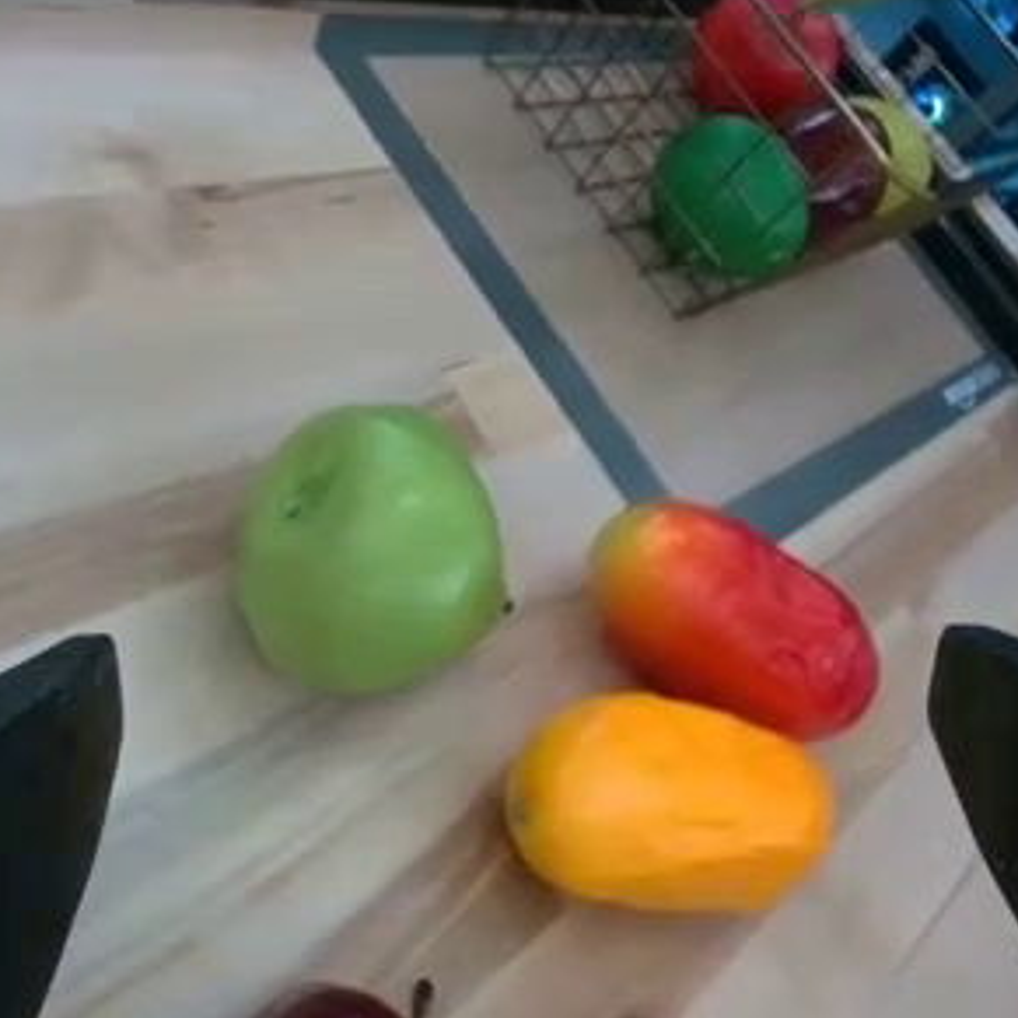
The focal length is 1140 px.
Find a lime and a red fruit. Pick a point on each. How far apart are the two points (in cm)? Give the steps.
Lime: pixel (729, 176), depth ≈ 50.2 cm
Red fruit: pixel (736, 631), depth ≈ 35.3 cm
Gap across the image ≈ 18.7 cm
Depth gap = 50.2 - 35.3 = 14.9 cm
Total distance = sqrt(gap across the image^2 + depth gap^2) = sqrt(18.7^2 + 14.9^2) = 23.9 cm
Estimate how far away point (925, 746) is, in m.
0.462
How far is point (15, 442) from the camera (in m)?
0.307
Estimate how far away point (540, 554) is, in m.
0.397
